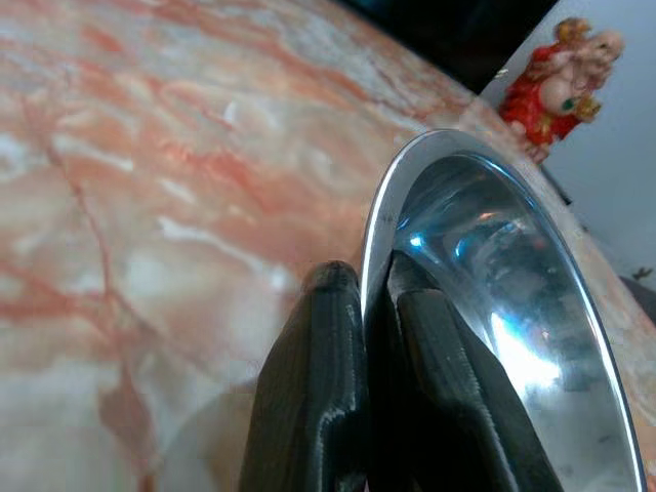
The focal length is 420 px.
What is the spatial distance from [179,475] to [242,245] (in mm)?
107

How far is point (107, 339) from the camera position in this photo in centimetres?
14.2

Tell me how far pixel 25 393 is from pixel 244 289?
3.48 inches

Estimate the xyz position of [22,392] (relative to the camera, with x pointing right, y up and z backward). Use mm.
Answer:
(-90, -42, -119)

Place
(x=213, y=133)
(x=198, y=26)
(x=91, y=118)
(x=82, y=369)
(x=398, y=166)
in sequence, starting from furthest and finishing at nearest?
(x=198, y=26) > (x=213, y=133) > (x=91, y=118) > (x=82, y=369) > (x=398, y=166)

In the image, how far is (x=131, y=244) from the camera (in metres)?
0.172

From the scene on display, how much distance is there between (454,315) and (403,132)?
404mm

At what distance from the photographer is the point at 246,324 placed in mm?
177

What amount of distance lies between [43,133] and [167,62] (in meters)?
0.122

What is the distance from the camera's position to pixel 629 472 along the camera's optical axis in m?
0.158

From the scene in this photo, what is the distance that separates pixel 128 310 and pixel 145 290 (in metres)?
0.011

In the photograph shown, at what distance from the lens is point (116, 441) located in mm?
123

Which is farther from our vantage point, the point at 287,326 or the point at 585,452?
the point at 585,452

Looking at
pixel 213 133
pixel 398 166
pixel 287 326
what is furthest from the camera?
pixel 213 133

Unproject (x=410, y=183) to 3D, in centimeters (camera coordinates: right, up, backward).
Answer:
(2.1, 1.6, -10.9)

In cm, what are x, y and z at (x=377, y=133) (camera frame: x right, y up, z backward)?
(4.5, 10.9, -40.2)

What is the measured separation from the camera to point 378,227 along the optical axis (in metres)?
0.090

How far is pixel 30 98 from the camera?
7.64 inches

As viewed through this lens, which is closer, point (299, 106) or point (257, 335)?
point (257, 335)

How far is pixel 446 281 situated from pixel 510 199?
0.141 feet

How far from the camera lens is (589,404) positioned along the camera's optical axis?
175 millimetres

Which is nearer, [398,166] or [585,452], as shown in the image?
[398,166]

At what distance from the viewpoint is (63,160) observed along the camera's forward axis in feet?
0.596
